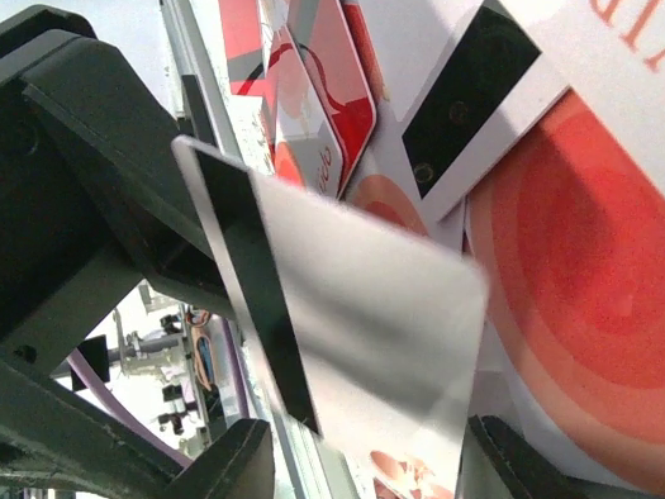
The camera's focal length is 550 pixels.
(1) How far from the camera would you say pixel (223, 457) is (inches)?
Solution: around 3 inches
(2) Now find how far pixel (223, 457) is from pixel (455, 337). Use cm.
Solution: around 4 centimeters
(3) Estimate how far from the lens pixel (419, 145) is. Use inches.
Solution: around 4 inches
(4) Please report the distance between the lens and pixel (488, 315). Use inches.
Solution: around 3 inches
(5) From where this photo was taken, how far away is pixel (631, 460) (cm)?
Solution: around 6 centimeters
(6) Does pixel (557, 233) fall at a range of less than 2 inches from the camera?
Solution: no
